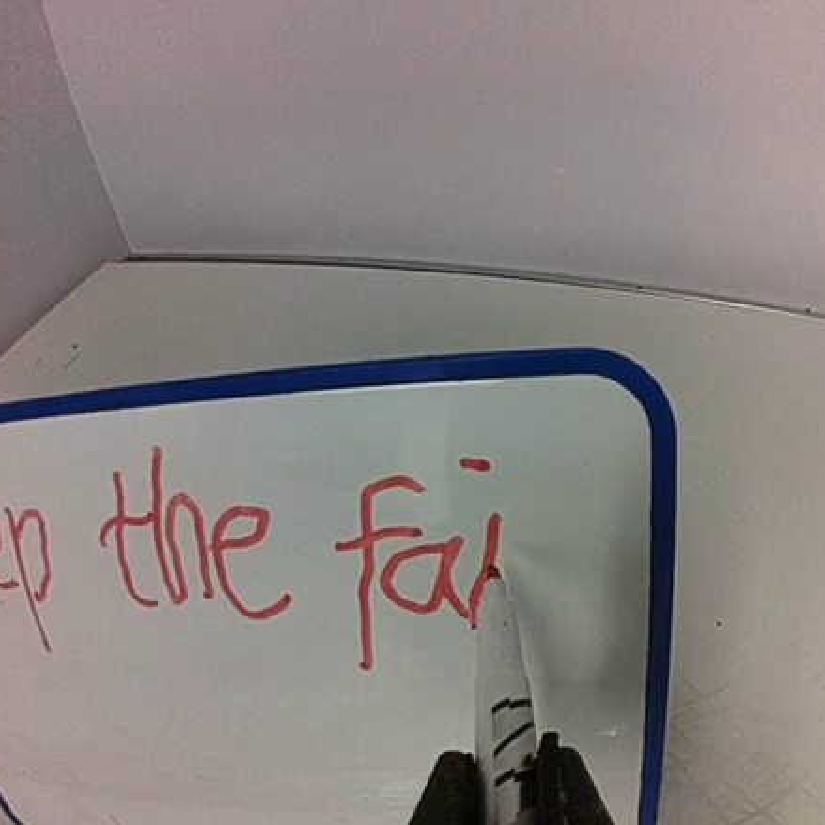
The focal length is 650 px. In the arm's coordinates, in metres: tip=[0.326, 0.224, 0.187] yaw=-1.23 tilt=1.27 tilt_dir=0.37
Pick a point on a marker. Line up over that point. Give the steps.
Marker: at (508, 741)
Spot straight below the gripper: (518, 780)
Gap right in the picture ≈ -0.001 m
Gap up in the picture ≈ 0.003 m
Picture right, in the arm's axes = (cos(yaw), sin(yaw)) = (cos(-1.23), sin(-1.23)) = (0.334, -0.942)
Picture up, in the arm's axes = (-sin(yaw), cos(yaw)) = (0.942, 0.334)
Move = gap right × picture right + gap up × picture up = -0.001 × (0.334, -0.942) + 0.003 × (0.942, 0.334) = (0.002, 0.002) m
Goal = tip + move = (0.326, 0.224) + (0.002, 0.002) = (0.328, 0.226) m
Length of the move = √(0.002² + 0.002²) = 0.003 m
Lined up before moving (within 0.02 m)? 0.003 < 0.02, so yes
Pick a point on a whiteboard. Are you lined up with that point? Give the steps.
Whiteboard: at (194, 587)
Spot straight below the gripper: (518, 780)
Gap right in the picture ≈ -0.094 m
Gap up in the picture ≈ 0.063 m
Picture right, in the arm's axes = (cos(yaw), sin(yaw)) = (cos(-1.23), sin(-1.23)) = (0.334, -0.942)
Picture up, in the arm's axes = (-sin(yaw), cos(yaw)) = (0.942, 0.334)
Move = gap right × picture right + gap up × picture up = -0.094 × (0.334, -0.942) + 0.063 × (0.942, 0.334) = (0.028, 0.110) m
Goal = tip + move = (0.326, 0.224) + (0.028, 0.110) = (0.354, 0.334) m
Length of the move = √(0.028² + 0.110²) = 0.114 m
Lined up (within 0.02 m)? 0.114 ≥ 0.02, so no
